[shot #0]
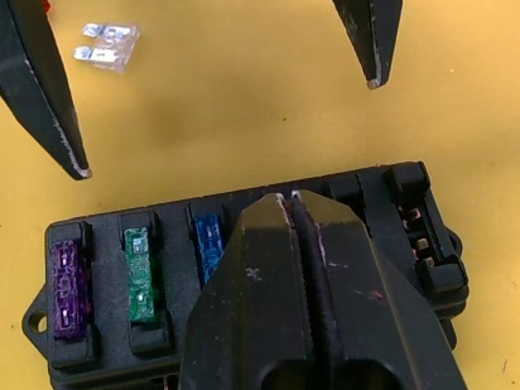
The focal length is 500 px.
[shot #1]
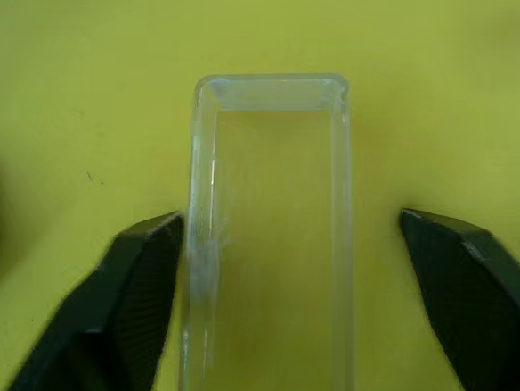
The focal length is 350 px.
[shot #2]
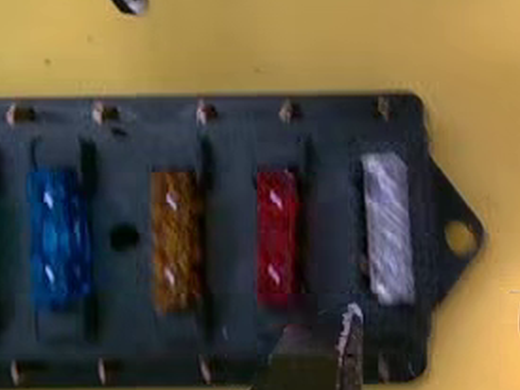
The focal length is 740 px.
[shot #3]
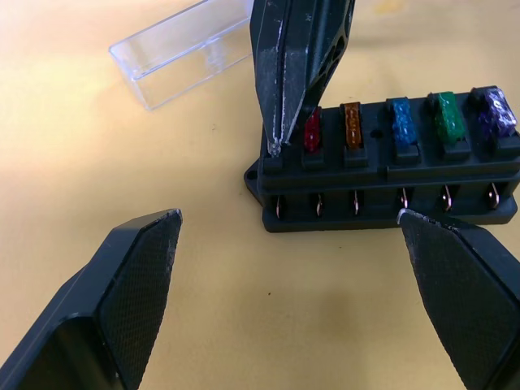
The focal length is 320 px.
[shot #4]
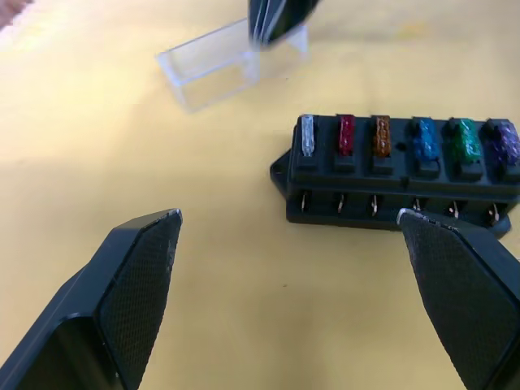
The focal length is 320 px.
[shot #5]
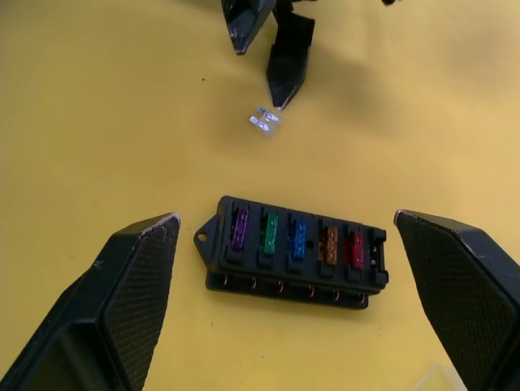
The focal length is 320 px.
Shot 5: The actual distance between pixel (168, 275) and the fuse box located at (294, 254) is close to 0.088 m.
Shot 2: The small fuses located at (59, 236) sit 0.133 m from the camera.
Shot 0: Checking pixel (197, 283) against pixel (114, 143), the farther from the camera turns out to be pixel (114, 143).
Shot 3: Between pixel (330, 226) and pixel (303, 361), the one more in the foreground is pixel (303, 361).
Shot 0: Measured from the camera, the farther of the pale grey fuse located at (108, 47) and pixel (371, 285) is the pale grey fuse located at (108, 47).
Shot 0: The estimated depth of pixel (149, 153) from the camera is 0.153 m.
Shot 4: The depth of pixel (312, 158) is 0.130 m.
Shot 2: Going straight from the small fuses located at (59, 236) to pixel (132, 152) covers 0.019 m.
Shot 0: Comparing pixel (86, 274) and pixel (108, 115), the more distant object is pixel (108, 115).
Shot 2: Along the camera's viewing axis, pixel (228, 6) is 0.149 m out.
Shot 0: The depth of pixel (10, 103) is 0.102 m.
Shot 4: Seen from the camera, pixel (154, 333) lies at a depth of 0.077 m.
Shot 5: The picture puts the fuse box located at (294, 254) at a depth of 0.168 m.
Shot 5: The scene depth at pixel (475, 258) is 0.067 m.
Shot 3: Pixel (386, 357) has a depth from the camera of 0.103 m.
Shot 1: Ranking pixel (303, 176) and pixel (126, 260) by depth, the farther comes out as pixel (303, 176).
